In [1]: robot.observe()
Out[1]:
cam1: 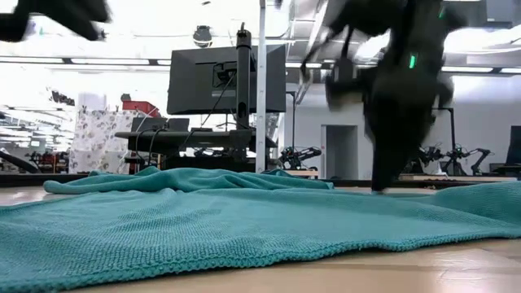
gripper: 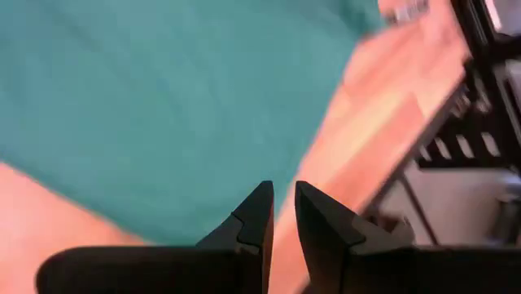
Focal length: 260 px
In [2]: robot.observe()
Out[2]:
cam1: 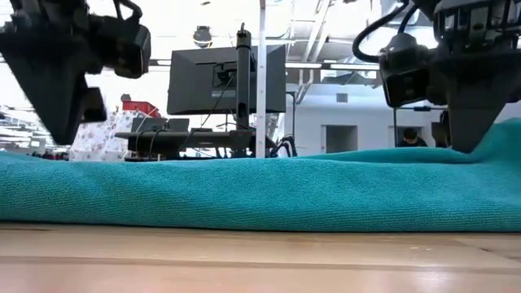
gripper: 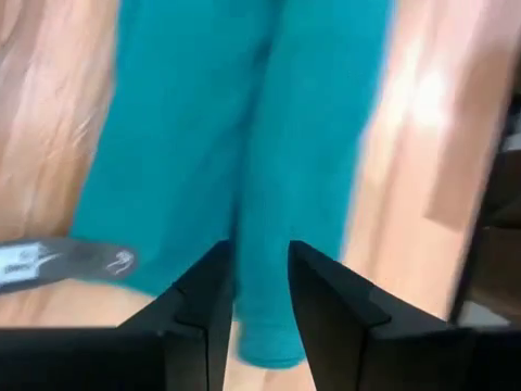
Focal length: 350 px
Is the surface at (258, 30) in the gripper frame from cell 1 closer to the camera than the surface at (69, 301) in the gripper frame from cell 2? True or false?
False

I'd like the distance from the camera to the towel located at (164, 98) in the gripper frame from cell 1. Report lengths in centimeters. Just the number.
21.0

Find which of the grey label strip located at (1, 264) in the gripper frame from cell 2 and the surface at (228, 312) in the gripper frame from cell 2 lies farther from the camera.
grey label strip located at (1, 264) in the gripper frame from cell 2

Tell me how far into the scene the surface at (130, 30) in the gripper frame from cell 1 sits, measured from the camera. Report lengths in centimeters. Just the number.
20.0

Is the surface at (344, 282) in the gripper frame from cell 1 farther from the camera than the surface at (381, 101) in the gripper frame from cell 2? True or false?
False

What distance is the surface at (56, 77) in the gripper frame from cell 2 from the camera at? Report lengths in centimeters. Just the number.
14.0

